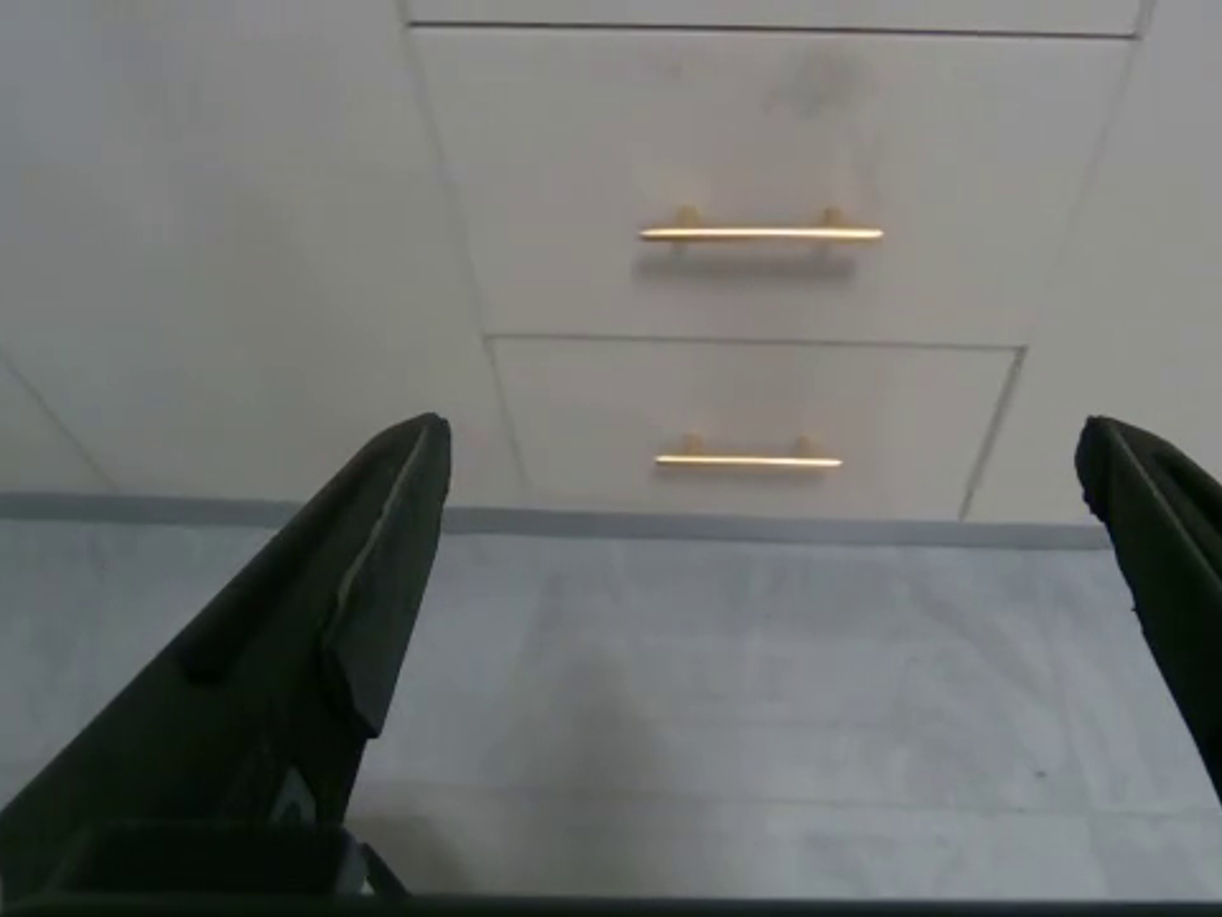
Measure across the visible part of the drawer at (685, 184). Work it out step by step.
Real size ≈ 41.8 cm
Edge pixels: (453, 180), (1077, 193)
Size in the image = √((1077 - 453)² + (193 - 180)²) = 624 px
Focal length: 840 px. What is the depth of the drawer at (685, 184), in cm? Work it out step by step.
Distance from the camera = focal length · real size / size in the image = 840 · 41.8 / 624 = 56.3 cm
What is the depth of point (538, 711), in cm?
72.9
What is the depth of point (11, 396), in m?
0.73
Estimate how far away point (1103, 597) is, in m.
0.81
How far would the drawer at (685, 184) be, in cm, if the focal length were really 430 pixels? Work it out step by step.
Distance from the camera = focal length · real size / size in the image = 430 · 41.8 / 624 = 28.8 cm
